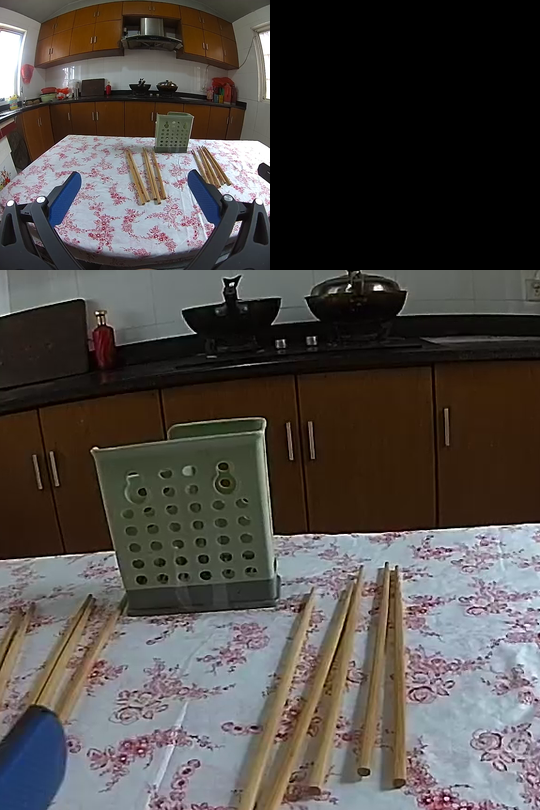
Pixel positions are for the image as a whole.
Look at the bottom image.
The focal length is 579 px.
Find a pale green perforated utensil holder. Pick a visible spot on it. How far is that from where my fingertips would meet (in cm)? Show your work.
Where the fingertips would meet: at (312, 710), depth ≈ 12.9 cm
Pale green perforated utensil holder: at (193, 529), depth ≈ 42.8 cm
Ahead = object depth − fingertip depth = 42.8 − 12.9 = 29.9 cm
Right of the fingertips ≈ -8.7 cm
Down from the fingertips ≈ -5.3 cm
Straight-line distance = √(ahead² + right² + down²) = √(29.9² + (-8.7)² + (-5.3)²) = 31.6 cm
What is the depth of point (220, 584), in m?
0.447
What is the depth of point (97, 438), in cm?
152.2
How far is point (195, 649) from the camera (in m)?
0.398
